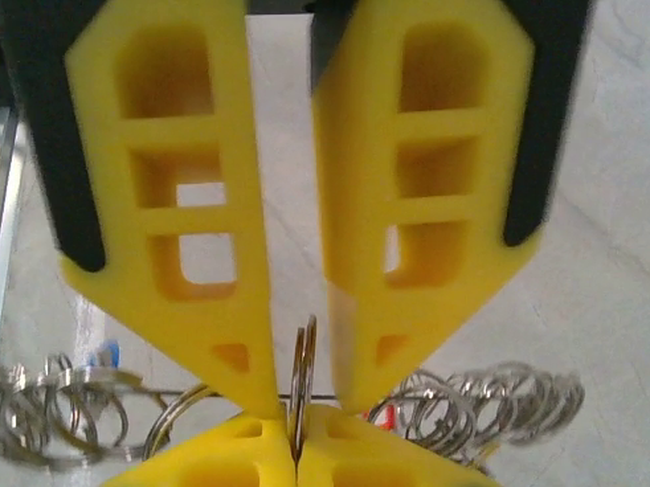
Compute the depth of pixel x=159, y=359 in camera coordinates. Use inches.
12.0
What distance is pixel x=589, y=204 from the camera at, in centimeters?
36.5
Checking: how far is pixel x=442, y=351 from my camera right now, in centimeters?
31.8
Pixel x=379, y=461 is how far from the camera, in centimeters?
7.2
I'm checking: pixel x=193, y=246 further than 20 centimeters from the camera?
yes
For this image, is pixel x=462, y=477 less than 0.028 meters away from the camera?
no
